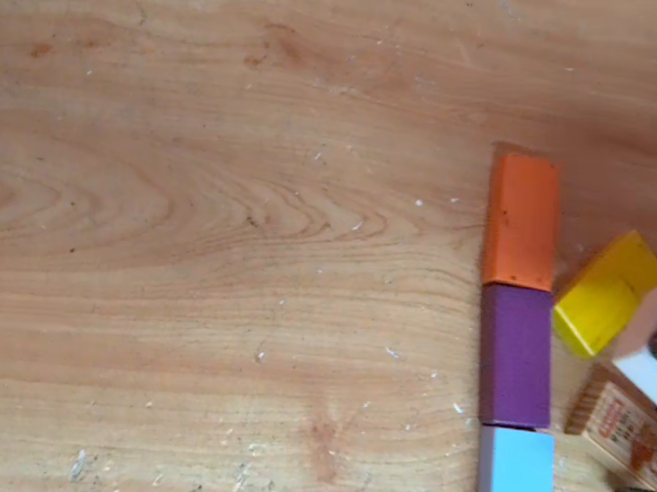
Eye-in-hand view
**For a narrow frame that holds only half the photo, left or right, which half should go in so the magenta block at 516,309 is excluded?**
left

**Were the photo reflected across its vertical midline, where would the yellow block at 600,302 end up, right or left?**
left

